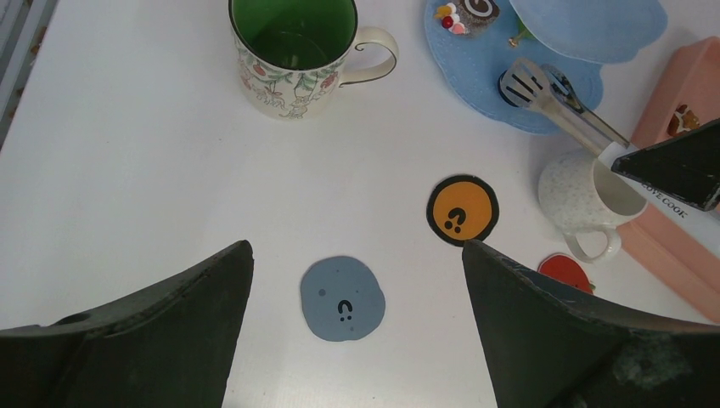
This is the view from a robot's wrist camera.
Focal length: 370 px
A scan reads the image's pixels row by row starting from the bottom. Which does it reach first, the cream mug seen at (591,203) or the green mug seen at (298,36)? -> the cream mug
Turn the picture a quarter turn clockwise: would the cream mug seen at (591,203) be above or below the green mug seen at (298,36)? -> below
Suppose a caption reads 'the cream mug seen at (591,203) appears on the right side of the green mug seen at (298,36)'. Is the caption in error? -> no
